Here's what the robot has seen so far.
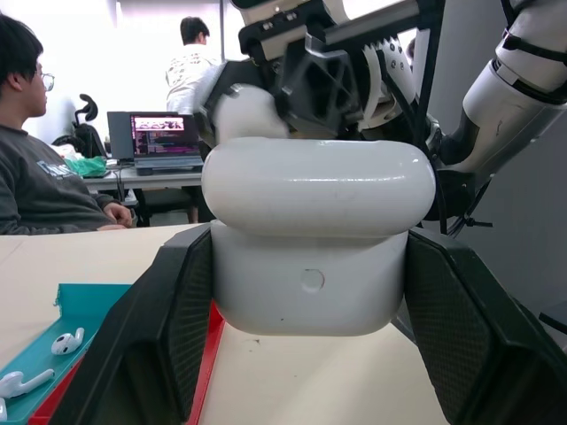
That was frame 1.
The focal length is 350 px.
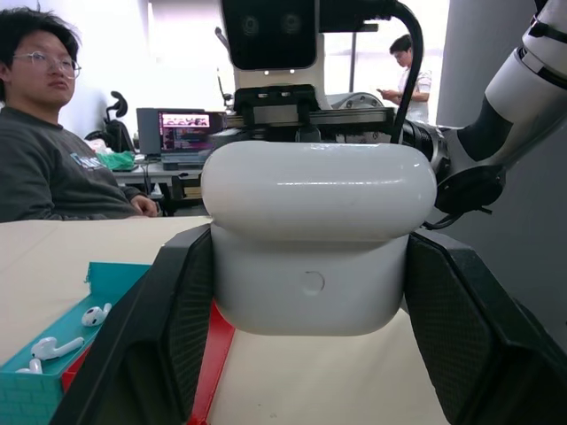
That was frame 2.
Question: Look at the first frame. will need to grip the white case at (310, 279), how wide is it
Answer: about 49 mm

